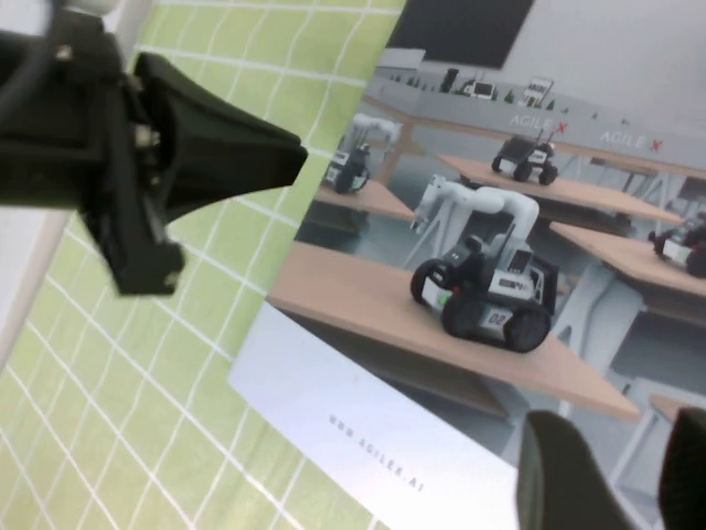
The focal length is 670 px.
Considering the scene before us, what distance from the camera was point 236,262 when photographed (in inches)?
15.13

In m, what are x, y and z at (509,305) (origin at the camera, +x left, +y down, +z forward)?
(-0.059, 0.010, 0.251)

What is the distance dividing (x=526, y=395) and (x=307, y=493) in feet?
0.386

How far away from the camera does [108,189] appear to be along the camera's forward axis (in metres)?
0.234

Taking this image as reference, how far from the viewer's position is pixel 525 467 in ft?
0.357

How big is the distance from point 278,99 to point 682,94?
0.236m

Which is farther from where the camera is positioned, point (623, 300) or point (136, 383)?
point (136, 383)

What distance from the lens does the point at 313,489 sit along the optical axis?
29.9 cm

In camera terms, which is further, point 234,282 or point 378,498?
point 234,282

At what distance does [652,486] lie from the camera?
0.666ft

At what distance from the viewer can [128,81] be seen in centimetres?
26.1

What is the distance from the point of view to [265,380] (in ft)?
1.043

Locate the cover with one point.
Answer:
(474, 210)

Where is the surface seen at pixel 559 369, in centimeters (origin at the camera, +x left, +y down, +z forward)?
(-7.2, 3.1, 23.2)

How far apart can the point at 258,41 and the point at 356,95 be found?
0.116 m

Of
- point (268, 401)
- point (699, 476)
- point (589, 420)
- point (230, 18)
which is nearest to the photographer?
point (699, 476)

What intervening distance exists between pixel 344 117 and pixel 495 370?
0.171 meters

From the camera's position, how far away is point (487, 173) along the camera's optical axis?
0.276 m
